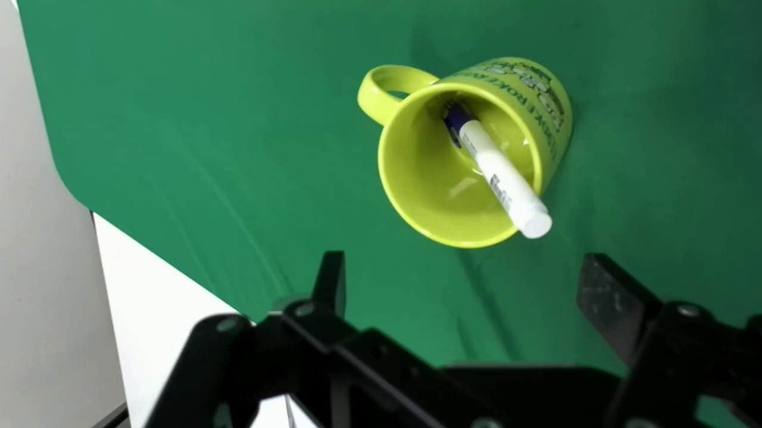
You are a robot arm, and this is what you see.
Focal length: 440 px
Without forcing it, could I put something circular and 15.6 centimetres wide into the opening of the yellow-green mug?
no
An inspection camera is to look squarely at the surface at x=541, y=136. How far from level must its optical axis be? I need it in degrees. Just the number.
2
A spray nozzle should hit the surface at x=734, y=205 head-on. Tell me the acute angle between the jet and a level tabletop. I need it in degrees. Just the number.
90
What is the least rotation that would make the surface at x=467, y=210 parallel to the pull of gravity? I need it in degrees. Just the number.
8
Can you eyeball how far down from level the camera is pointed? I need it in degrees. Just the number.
50
